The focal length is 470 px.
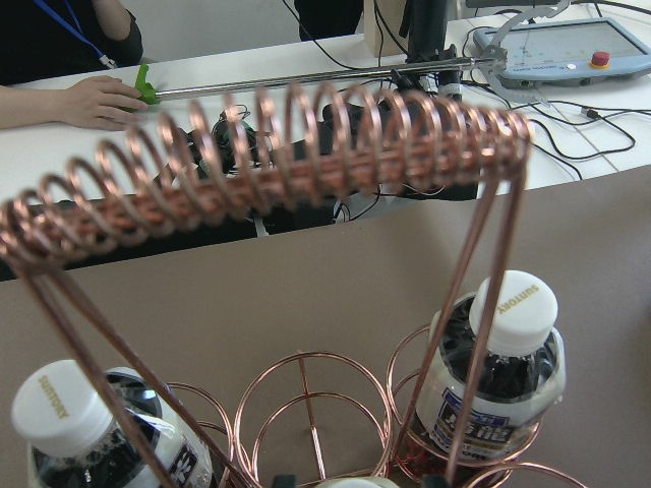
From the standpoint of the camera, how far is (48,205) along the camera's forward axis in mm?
79

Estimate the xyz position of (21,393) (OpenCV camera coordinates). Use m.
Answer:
(-0.106, 0.051, 0.164)

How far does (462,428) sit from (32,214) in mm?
131

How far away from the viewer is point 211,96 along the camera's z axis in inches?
35.20

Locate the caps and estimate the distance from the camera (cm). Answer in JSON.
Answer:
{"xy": [526, 311], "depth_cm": 17.9}

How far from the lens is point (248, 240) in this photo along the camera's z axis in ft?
1.673

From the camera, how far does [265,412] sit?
37.9cm

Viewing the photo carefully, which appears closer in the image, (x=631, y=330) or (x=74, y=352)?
(x=74, y=352)

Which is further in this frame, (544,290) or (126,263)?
(126,263)

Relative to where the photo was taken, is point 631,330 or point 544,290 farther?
point 631,330

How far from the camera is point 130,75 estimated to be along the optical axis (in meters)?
1.008

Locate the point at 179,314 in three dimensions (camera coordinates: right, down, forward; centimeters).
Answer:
(-13.9, 6.5, 44.9)

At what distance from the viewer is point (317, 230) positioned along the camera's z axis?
1.688 feet

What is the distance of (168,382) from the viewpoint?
0.402 m

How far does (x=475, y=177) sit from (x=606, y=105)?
908 millimetres

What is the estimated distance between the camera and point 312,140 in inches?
3.57

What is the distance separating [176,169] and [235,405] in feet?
1.112

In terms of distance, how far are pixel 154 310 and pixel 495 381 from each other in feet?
1.145
